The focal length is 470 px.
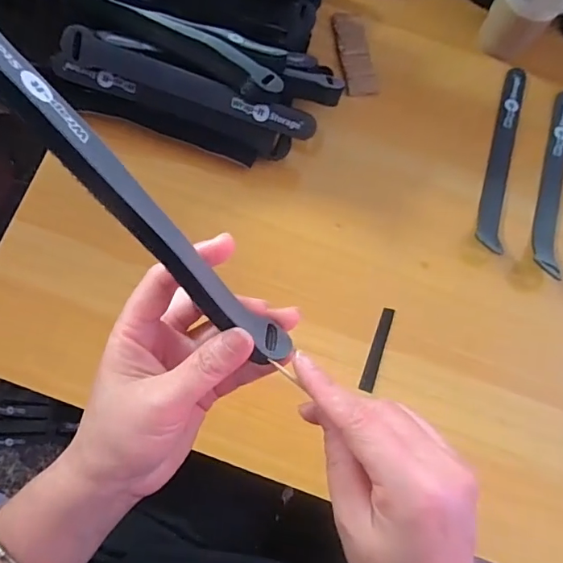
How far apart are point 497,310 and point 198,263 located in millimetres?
315

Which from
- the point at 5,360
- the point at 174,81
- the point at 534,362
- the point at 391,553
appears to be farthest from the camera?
the point at 534,362

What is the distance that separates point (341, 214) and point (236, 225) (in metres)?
0.098

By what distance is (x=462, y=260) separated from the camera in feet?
1.410

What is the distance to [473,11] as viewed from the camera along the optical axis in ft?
1.741

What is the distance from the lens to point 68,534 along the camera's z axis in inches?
8.74

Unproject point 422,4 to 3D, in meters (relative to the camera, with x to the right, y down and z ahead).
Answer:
(0.147, -0.291, 0.535)

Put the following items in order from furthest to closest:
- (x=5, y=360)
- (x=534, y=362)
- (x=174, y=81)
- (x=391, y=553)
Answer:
(x=534, y=362), (x=174, y=81), (x=5, y=360), (x=391, y=553)

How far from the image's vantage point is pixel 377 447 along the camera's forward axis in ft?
0.682

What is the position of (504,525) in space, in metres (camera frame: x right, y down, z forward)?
(0.178, 0.197, 0.387)

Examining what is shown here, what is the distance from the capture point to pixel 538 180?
46.6cm

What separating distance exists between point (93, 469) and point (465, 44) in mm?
530

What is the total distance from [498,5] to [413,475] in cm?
47.3

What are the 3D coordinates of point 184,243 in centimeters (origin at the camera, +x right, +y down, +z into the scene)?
(-4.5, -1.7, 21.7)

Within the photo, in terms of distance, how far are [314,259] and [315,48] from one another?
212mm

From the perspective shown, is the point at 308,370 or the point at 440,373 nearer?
the point at 308,370

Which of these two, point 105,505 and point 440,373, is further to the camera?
point 440,373

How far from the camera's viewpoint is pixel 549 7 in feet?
1.561

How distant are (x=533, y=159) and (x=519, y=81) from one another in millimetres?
89

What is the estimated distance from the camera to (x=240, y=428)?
358 mm

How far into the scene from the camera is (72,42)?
366 mm

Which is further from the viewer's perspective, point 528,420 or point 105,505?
point 528,420

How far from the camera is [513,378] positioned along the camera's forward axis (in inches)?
16.78
